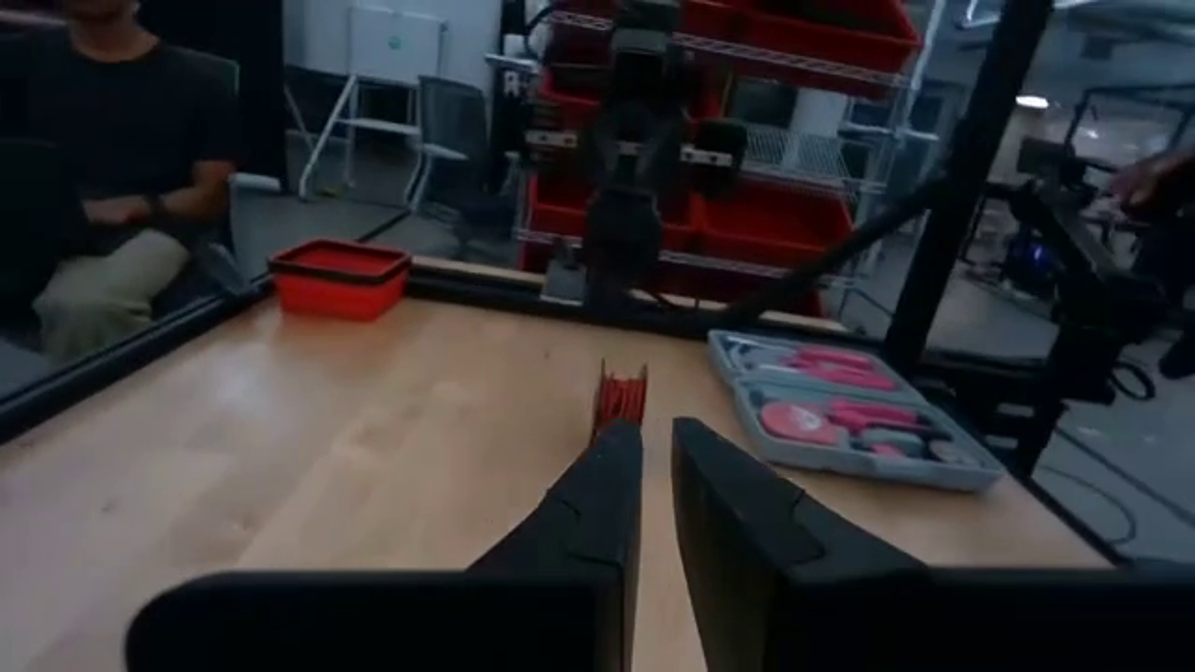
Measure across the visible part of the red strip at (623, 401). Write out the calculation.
Physical span ≈ 3.6 cm
Edge pixels: (596, 399), (644, 404)
Apparent span = √((644 − 596)² + (404 − 399)²) = 48 px
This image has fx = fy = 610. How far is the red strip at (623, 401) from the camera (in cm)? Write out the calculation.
Depth = focal length × physical span / apparent span = 610 × 3.6 / 48 = 45.8 cm
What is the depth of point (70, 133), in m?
1.409
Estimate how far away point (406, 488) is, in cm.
38.2
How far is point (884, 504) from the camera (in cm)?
44.8
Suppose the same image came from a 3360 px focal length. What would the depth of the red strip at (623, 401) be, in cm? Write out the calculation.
Depth = focal length × physical span / apparent span = 3360 × 3.6 / 48 = 252.0 cm
